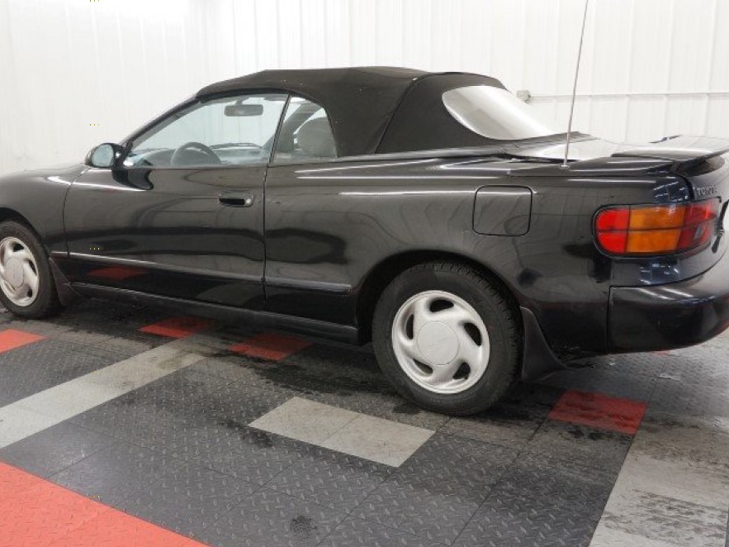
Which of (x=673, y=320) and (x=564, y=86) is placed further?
(x=564, y=86)

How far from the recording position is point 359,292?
285cm

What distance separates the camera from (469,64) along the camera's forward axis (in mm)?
7809

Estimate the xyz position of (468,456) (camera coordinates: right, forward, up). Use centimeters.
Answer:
(39, 249, -68)

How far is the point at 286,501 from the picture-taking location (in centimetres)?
220

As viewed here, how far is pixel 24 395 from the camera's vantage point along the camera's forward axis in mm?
3045

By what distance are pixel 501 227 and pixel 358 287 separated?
0.68 metres

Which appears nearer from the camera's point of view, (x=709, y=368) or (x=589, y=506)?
(x=589, y=506)

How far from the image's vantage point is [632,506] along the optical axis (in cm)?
217

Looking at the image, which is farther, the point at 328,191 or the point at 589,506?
the point at 328,191

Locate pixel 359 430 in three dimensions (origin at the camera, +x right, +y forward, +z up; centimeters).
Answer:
(-2, 270, -64)

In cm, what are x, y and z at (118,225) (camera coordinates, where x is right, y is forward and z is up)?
(-132, 354, 25)

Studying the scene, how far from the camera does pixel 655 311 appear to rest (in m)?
2.32

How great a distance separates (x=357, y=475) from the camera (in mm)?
2363

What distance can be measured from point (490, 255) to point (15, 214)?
3.01 metres

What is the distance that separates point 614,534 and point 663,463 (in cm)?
56

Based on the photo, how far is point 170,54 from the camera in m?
9.16

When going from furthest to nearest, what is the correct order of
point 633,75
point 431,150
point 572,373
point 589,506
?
1. point 633,75
2. point 572,373
3. point 431,150
4. point 589,506

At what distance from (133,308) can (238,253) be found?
166 centimetres

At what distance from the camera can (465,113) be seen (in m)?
2.96

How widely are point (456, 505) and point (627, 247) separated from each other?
1.05 metres

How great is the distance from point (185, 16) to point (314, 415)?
7.99 meters

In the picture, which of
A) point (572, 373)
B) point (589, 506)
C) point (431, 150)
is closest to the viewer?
point (589, 506)
